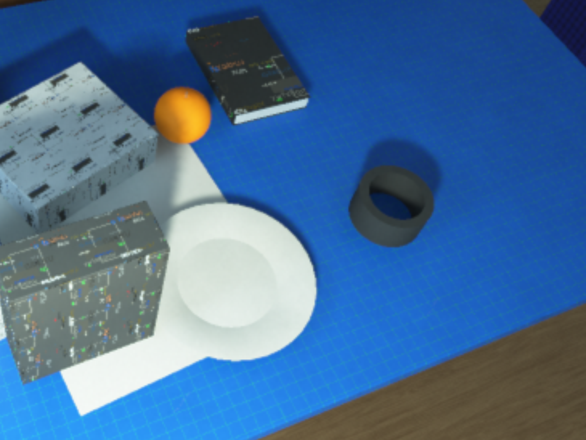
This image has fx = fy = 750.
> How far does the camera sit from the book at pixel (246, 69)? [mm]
1123 mm
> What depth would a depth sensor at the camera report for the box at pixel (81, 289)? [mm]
689 mm
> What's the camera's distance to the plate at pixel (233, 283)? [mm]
934 mm
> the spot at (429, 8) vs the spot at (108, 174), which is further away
The spot at (429, 8)
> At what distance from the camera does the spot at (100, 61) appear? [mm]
1096 mm
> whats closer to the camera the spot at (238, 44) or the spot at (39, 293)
The spot at (39, 293)
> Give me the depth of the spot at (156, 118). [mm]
1003 mm
